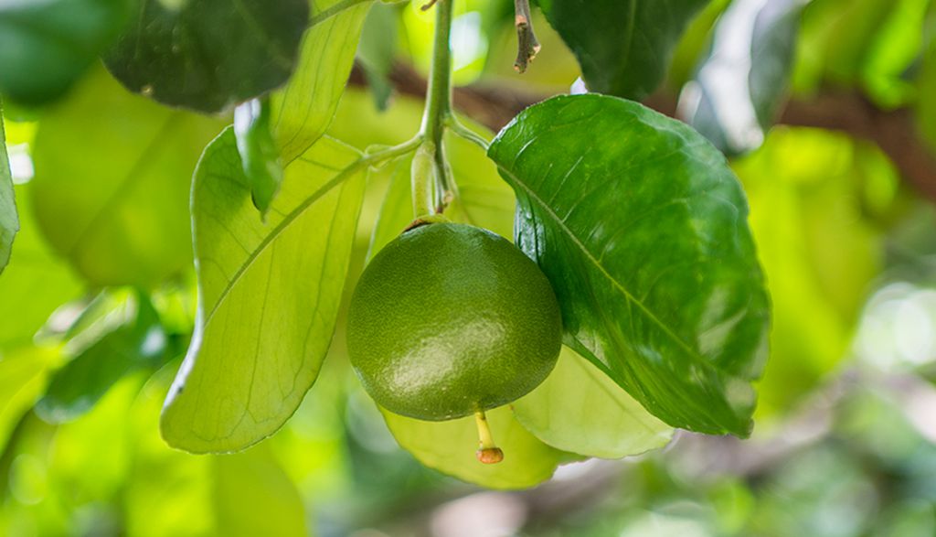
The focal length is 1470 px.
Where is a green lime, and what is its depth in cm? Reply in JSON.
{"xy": [452, 322], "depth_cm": 30.6}
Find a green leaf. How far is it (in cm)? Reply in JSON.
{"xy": [644, 255], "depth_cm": 28.9}
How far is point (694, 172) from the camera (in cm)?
28.5
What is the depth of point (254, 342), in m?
0.332
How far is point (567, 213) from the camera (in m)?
0.310
